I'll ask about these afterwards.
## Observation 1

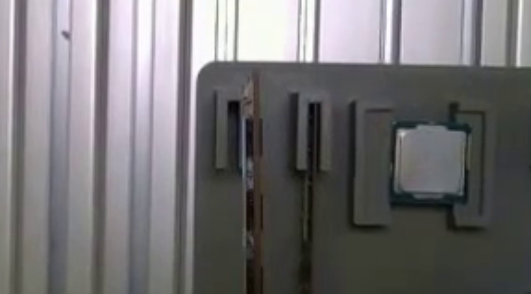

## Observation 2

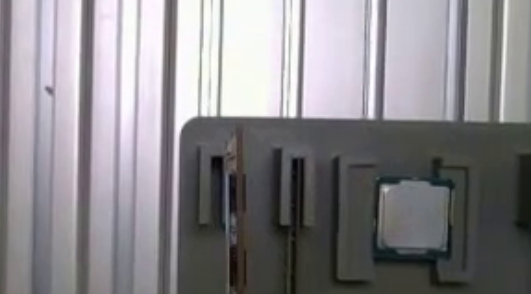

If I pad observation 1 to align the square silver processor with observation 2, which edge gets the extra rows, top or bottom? top
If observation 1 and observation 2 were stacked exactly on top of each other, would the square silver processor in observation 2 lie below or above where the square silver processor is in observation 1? below
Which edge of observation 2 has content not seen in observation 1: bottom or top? top
